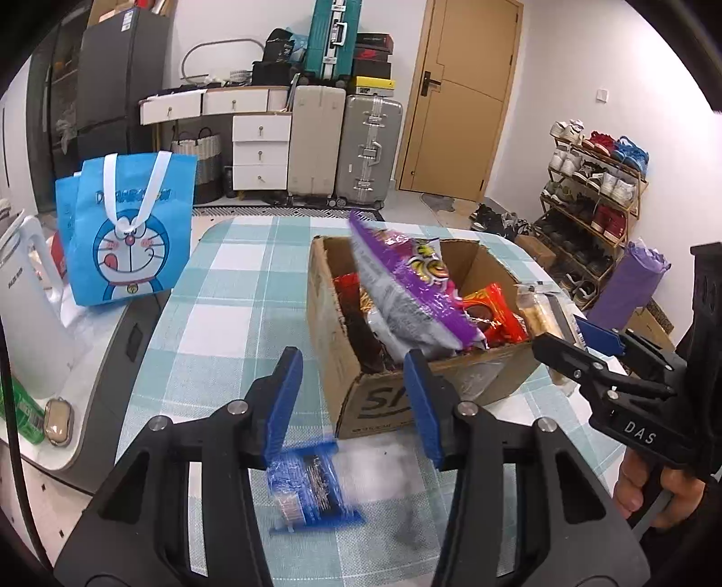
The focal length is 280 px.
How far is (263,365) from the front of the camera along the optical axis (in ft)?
0.93

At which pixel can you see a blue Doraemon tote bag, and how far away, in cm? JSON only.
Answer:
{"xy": [127, 235], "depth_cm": 36.6}

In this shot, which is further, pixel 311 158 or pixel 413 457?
pixel 311 158

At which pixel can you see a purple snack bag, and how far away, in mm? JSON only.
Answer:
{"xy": [406, 280], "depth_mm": 146}

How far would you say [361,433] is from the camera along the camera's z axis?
0.22m

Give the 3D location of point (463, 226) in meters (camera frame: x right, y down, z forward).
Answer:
(0.853, -0.438, 2.003)

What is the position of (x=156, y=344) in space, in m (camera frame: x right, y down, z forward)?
(-0.237, 0.073, 0.270)

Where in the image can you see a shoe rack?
(596, 194)

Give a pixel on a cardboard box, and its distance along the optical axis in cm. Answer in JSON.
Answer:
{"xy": [348, 361], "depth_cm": 17.2}

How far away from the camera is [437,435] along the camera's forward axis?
6.8 cm

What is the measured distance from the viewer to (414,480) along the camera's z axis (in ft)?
0.66

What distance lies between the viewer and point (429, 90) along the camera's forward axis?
1.88m

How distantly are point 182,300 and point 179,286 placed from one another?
3.6cm

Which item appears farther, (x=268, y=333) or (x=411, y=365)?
(x=268, y=333)

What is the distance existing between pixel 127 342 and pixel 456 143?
2.67 m

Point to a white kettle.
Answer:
(27,307)

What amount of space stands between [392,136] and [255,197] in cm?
105.4

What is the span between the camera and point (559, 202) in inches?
56.07

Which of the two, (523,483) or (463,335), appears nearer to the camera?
(523,483)

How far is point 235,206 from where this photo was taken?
1778 millimetres

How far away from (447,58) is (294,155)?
159.6 cm

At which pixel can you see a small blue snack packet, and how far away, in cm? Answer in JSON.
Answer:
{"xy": [312, 488], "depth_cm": 18.5}

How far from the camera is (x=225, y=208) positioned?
1710 millimetres
